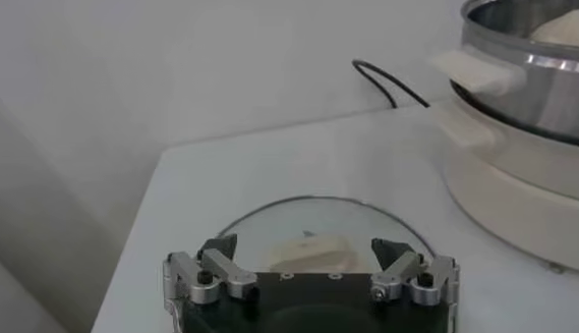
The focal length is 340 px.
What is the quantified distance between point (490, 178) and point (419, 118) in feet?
0.850

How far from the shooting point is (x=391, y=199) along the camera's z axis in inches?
17.45

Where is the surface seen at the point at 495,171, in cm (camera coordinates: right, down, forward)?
(21.0, 0.5, 34.1)

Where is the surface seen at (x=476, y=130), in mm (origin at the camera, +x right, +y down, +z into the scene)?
(181, -34, 323)

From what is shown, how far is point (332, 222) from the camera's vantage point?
41.9 centimetres

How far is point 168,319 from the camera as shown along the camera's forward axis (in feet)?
1.159

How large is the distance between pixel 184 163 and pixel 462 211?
433 mm

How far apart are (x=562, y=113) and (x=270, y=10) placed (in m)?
0.404

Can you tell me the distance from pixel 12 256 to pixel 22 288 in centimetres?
21.4

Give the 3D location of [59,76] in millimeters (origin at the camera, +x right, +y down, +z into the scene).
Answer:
(-378, -147, 541)

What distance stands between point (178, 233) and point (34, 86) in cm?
36.7

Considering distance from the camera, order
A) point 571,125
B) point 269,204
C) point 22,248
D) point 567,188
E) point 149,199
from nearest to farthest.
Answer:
point 571,125 < point 567,188 < point 269,204 < point 149,199 < point 22,248

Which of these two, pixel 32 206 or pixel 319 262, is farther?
pixel 32 206

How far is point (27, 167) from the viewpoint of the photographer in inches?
24.59

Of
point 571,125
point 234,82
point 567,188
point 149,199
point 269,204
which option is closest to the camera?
point 571,125

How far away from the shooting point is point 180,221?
0.465 meters

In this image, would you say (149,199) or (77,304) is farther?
(77,304)

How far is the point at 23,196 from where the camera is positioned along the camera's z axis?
658 mm

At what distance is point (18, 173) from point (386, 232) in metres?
0.676

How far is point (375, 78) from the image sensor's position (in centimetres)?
59.0

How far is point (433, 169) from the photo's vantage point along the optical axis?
1.567ft

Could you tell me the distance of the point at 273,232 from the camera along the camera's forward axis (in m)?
0.416

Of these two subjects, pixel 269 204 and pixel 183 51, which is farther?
pixel 183 51
